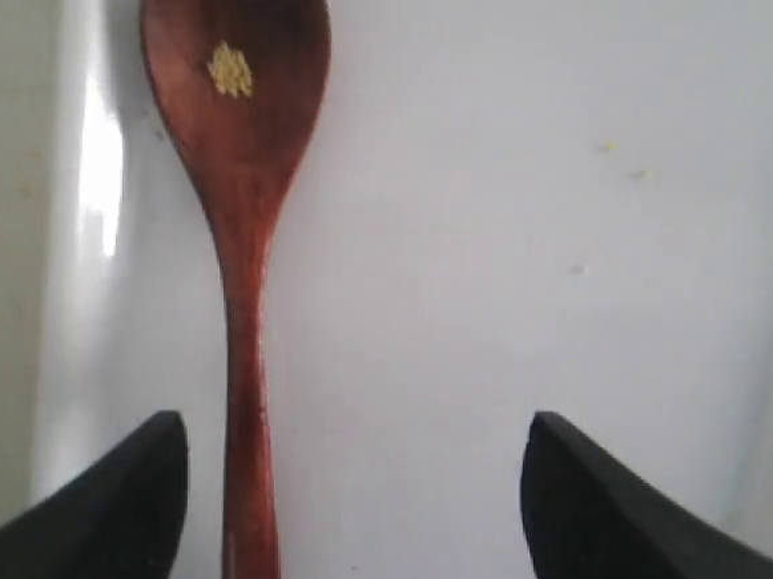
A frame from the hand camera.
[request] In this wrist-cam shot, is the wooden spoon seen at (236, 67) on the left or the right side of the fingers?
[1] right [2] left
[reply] 2
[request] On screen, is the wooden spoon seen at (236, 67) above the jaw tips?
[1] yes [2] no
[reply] 1
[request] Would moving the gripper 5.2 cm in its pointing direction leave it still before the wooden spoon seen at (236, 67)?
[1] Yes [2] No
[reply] 1
